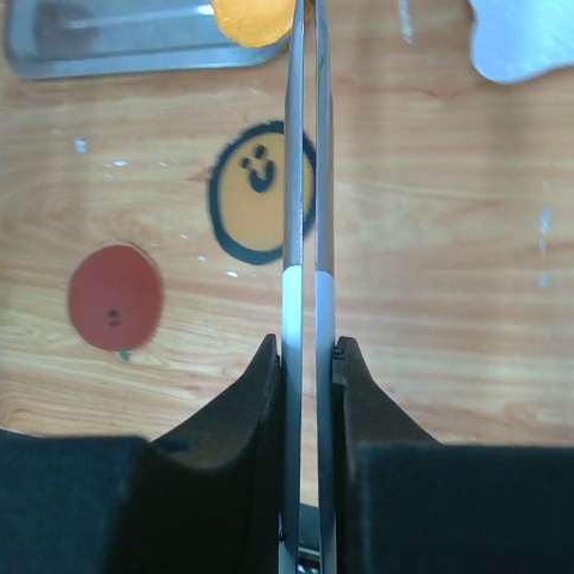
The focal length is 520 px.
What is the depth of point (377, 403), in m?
0.095
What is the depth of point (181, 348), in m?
0.349
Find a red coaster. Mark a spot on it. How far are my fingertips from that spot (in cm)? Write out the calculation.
Where the fingertips would meet: at (316, 352), depth ≈ 14.9 cm
Red coaster: at (115, 289), depth ≈ 36.9 cm
Forward = object depth − fingertip depth = 36.9 − 14.9 = 22.0 cm
Right of the fingertips ≈ -15.4 cm
Down from the fingertips ≈ -1.5 cm
Straight-line distance = √(forward² + right² + down²) = √(22.0² + (-15.4)² + (-1.5)²) = 26.9 cm
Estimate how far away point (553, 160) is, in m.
0.271
